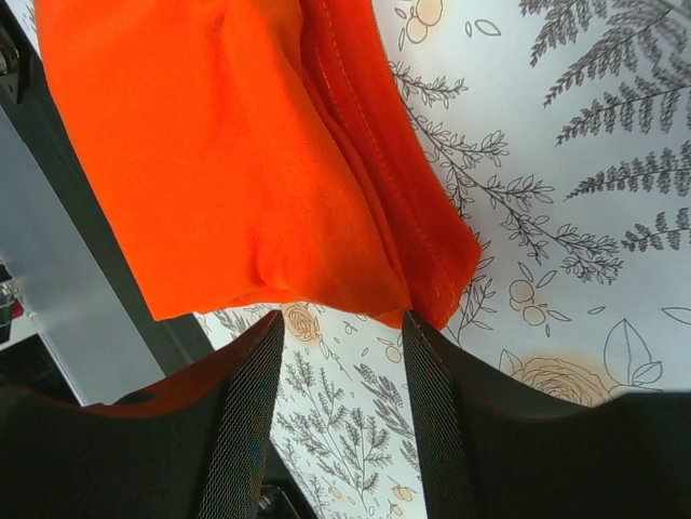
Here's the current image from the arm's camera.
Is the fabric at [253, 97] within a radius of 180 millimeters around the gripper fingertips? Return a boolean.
True

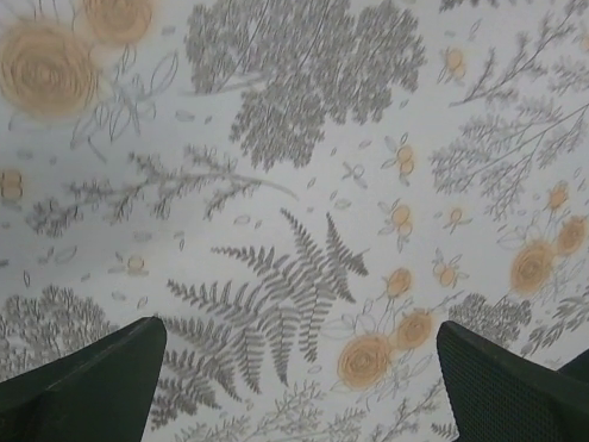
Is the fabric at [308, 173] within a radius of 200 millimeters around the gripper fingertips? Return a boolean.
True

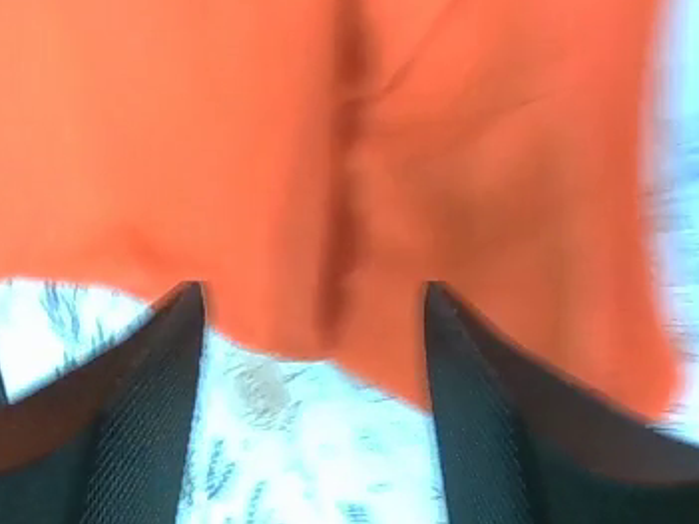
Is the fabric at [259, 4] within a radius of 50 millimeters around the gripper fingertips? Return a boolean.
False

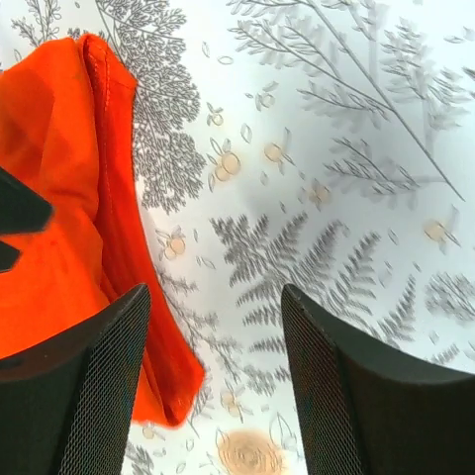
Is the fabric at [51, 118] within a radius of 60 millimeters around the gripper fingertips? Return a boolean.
False

